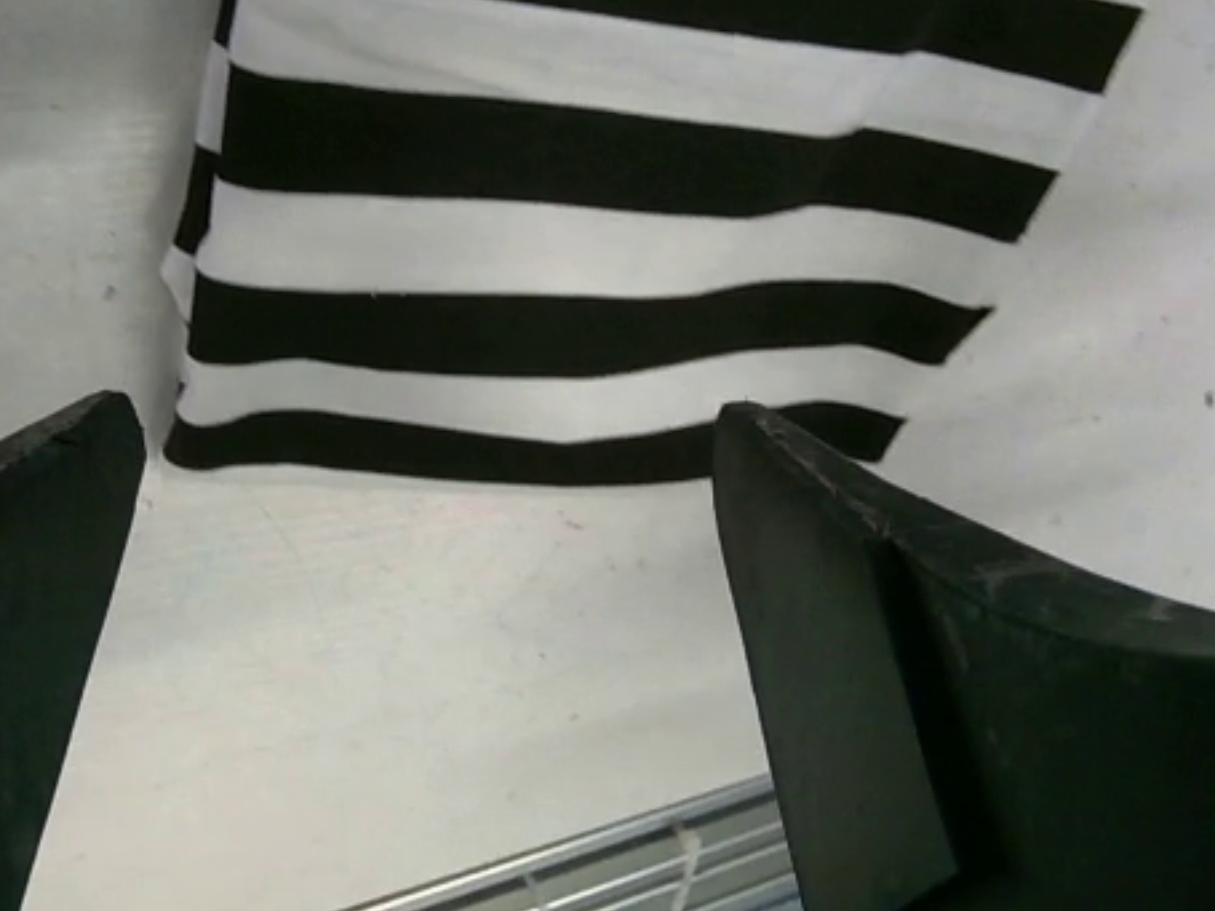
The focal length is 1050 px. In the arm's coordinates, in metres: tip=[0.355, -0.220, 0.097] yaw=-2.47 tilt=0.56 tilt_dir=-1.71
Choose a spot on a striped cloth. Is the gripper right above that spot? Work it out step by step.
Striped cloth: pixel (682, 1)
Going straight down, the gripper lands at: (301, 253)
Gap right in the image ≈ 0.080 m
Gap up in the image ≈ 0.039 m
Image right, in the arm's axes = (cos(yaw), sin(yaw)) = (cos(-2.47), sin(-2.47)) = (-0.783, -0.622)
Image up, in the arm's axes = (-sin(yaw), cos(yaw)) = (0.622, -0.783)
Move = gap right × image right + gap up × image up = 0.080 × (-0.783, -0.622) + 0.039 × (0.622, -0.783) = (-0.038, -0.080) m
Goal = tip + move = (0.355, -0.220) + (-0.038, -0.080) = (0.317, -0.300) m
Length of the move = √((-0.038)² + (-0.080)²) = 0.089 m
Lined up (within 0.02 m)? 0.089 ≥ 0.02, so no
